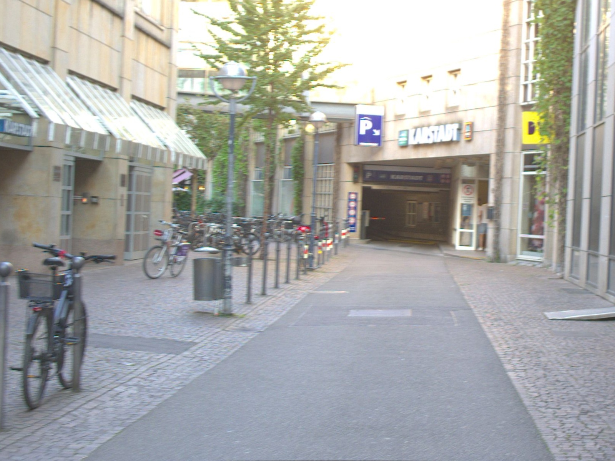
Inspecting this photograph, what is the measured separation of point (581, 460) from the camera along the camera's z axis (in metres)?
8.14

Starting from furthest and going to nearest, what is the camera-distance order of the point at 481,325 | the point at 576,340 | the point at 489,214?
1. the point at 489,214
2. the point at 481,325
3. the point at 576,340

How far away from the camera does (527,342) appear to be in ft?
50.3

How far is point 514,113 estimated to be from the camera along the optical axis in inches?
1529

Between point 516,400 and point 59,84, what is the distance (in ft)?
44.7

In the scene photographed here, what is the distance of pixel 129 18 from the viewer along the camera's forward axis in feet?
93.8

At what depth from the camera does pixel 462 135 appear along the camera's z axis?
4233cm

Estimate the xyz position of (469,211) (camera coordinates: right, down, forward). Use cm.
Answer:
(563, -66, 4563)

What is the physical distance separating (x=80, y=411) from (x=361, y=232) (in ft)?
133

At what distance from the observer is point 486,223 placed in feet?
149

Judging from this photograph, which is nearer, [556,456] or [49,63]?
[556,456]

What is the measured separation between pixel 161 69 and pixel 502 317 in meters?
15.4

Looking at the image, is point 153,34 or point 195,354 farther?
point 153,34

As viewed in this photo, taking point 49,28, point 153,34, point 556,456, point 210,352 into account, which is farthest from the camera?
point 153,34

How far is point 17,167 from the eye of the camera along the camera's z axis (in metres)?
23.9

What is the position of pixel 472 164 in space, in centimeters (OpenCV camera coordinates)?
(571, -226, 4539)

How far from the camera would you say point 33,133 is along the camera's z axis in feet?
75.1

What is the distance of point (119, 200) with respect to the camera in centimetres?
2913

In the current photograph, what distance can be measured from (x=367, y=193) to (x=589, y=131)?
2560cm

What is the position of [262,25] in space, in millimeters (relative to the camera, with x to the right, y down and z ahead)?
(-1274, -5735, 37167)

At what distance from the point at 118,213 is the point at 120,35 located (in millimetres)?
3948

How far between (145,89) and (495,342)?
16751 mm

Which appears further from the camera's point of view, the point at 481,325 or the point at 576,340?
the point at 481,325
